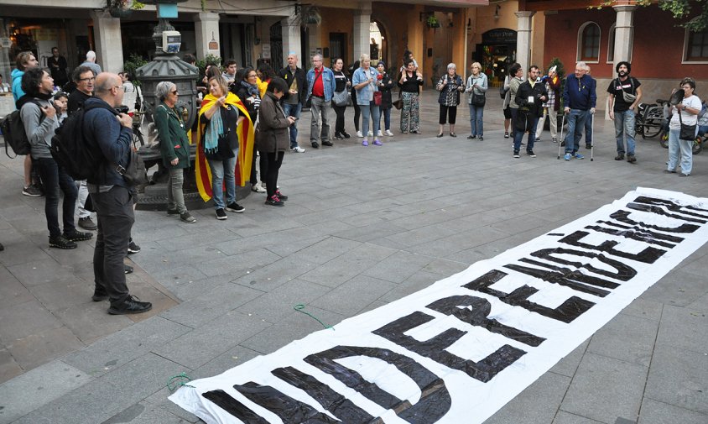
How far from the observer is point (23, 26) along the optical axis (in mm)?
18734

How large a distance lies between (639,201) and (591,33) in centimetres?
1706

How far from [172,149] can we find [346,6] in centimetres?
1879

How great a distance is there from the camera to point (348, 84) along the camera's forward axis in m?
16.3

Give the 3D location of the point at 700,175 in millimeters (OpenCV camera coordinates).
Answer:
(5858, -625, 10812)

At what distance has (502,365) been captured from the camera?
4.34m

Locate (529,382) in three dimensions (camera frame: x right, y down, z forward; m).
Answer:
(1.14, 1.11, 4.14)

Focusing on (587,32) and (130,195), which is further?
(587,32)

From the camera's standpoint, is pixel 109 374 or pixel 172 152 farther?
pixel 172 152

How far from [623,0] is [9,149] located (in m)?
18.1

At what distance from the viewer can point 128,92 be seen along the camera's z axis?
50.2ft

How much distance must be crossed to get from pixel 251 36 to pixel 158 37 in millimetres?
16666

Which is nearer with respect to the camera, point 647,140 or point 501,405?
point 501,405

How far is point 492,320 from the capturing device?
5016 mm

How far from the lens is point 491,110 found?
21531 millimetres

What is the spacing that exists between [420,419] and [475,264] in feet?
9.02

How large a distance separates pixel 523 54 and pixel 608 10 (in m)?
3.28

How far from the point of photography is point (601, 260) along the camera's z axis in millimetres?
6457

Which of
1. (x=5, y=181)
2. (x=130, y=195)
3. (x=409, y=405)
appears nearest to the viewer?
(x=409, y=405)

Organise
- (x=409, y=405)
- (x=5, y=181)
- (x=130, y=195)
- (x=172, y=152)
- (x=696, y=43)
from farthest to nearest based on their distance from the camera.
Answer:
(x=696, y=43), (x=5, y=181), (x=172, y=152), (x=130, y=195), (x=409, y=405)

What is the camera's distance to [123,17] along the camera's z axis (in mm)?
17141

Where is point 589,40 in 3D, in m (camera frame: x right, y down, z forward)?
(8.81, -6.41, 23.92)

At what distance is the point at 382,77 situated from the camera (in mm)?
14148
